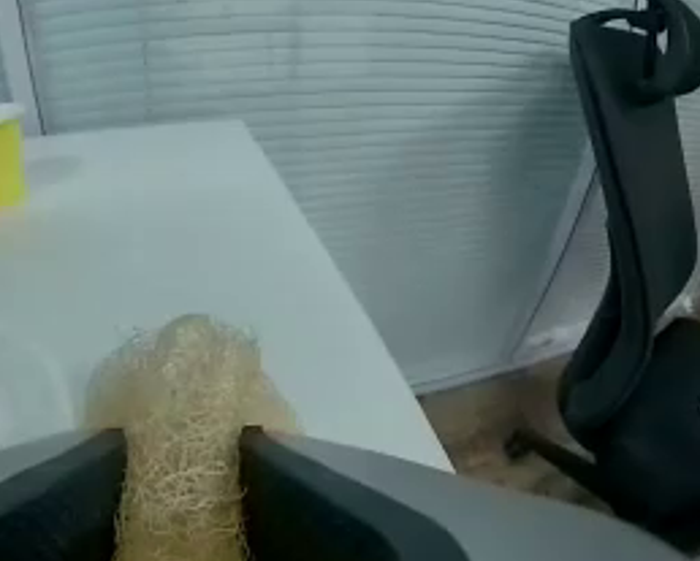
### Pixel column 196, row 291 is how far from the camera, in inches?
about 8.2 inches

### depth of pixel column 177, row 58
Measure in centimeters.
about 43.1 centimeters

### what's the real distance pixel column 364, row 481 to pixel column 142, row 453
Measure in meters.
about 0.056 meters

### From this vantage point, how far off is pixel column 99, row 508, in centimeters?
about 8.0 centimeters

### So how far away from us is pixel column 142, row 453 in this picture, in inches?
about 3.7 inches

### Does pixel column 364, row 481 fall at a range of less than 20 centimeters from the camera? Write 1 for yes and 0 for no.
1

